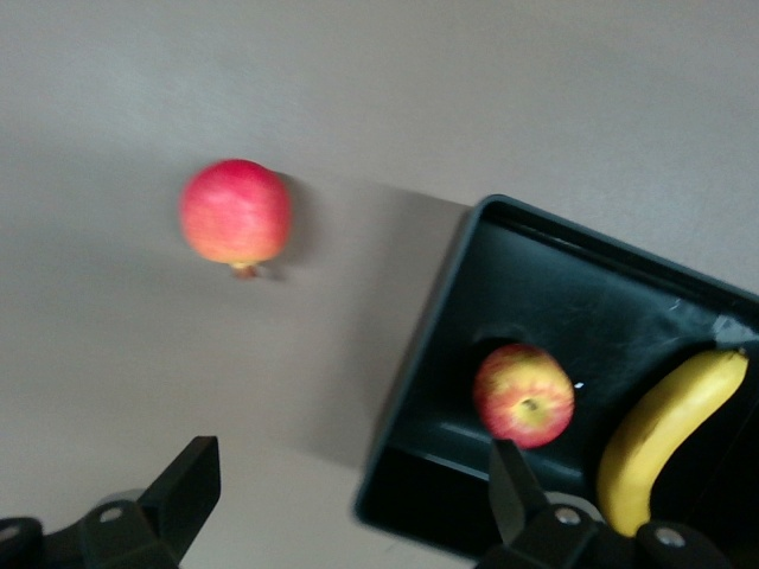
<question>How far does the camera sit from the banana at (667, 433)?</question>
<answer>About 346 millimetres from the camera.</answer>
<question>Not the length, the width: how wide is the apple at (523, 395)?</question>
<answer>The apple at (523, 395): about 69 millimetres.</answer>
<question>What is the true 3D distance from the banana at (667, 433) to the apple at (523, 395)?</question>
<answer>Approximately 125 millimetres.</answer>
